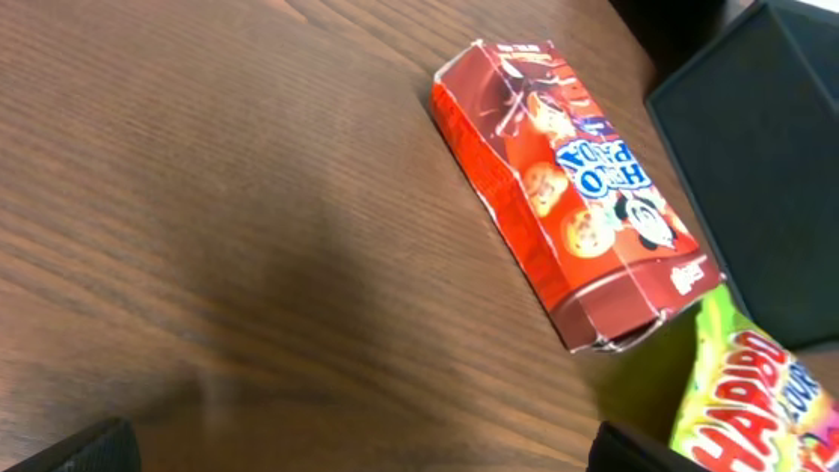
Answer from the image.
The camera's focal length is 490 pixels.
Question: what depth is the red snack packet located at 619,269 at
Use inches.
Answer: approximately 7.5 in

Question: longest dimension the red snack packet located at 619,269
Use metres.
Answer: approximately 0.143 m

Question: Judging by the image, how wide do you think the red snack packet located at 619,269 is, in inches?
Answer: approximately 2.7 in

